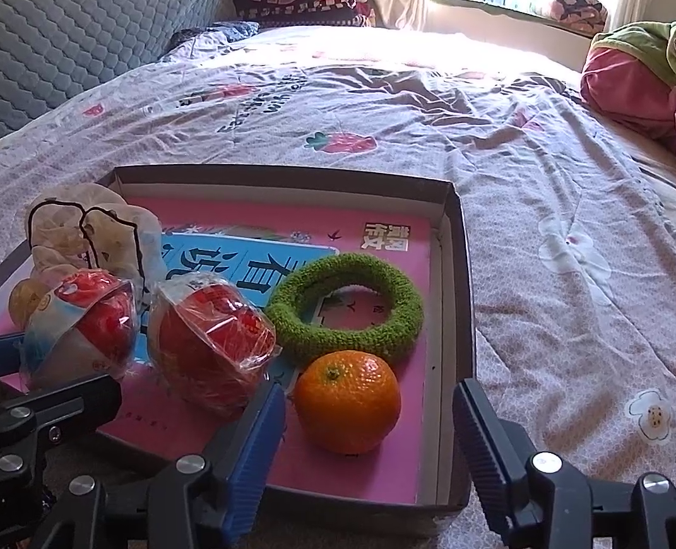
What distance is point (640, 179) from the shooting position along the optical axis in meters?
0.377

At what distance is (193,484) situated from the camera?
0.225 ft

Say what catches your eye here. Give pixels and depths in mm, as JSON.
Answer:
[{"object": "floral bedsheet", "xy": [501, 149], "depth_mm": 399}]

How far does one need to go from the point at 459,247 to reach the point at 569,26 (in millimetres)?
2896

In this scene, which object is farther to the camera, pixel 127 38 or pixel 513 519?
pixel 127 38

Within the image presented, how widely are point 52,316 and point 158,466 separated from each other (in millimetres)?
77

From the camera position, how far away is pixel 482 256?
252 millimetres

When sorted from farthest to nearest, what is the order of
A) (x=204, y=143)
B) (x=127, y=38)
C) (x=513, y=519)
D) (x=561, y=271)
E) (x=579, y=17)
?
(x=579, y=17) > (x=127, y=38) > (x=204, y=143) > (x=561, y=271) > (x=513, y=519)

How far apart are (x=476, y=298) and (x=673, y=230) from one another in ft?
0.894

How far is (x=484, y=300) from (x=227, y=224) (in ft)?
0.610

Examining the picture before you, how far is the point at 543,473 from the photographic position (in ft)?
0.210

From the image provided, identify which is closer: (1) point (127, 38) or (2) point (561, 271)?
(2) point (561, 271)

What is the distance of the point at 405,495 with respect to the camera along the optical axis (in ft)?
0.410

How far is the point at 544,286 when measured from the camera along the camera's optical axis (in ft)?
0.738

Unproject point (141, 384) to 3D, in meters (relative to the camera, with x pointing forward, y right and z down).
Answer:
(0.166, -0.096, 0.052)

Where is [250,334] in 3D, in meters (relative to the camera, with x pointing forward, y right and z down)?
(0.137, -0.032, 0.021)

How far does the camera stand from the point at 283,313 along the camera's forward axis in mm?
175

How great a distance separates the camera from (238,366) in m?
0.124
